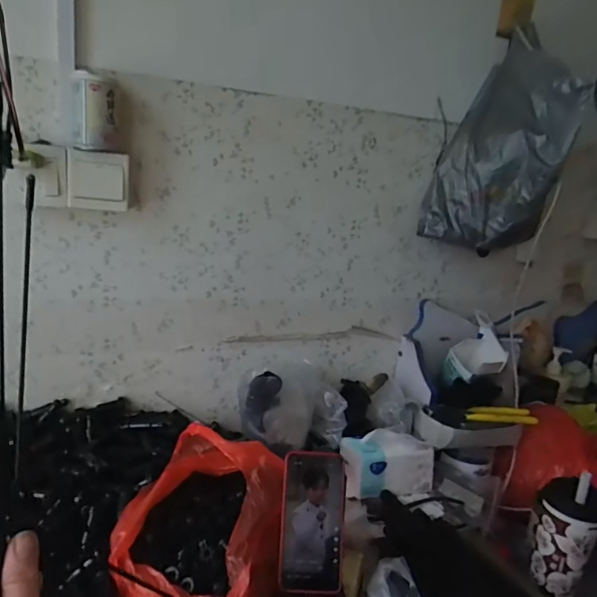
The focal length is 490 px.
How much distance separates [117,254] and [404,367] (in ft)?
1.973

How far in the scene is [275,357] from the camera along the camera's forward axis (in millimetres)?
960

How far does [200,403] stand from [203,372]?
61mm

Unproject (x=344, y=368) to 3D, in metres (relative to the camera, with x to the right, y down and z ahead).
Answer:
(0.095, 0.145, 1.026)

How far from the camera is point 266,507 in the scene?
62.8 centimetres

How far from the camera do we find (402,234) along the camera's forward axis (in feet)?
3.261

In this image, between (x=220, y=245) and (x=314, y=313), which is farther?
(x=314, y=313)

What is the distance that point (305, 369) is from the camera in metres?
0.881

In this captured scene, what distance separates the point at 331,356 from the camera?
100.6 cm

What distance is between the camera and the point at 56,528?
630 millimetres

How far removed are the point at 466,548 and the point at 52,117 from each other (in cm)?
88.8

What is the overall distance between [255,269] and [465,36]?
2.131ft

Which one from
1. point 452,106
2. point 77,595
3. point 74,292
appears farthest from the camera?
point 452,106

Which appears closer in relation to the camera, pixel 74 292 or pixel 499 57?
pixel 74 292

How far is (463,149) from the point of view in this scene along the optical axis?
0.899 meters

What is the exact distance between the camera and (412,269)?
3.355ft

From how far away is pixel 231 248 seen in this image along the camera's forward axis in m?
0.877

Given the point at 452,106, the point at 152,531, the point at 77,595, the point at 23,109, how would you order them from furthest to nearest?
the point at 452,106 > the point at 23,109 > the point at 152,531 > the point at 77,595

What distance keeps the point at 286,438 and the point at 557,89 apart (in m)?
0.703

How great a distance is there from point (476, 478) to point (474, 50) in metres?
0.824

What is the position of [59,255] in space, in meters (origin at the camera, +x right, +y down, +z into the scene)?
(-0.384, -0.068, 0.785)

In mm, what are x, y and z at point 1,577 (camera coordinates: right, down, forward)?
(-182, 170, 291)

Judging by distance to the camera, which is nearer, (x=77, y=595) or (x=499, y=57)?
(x=77, y=595)
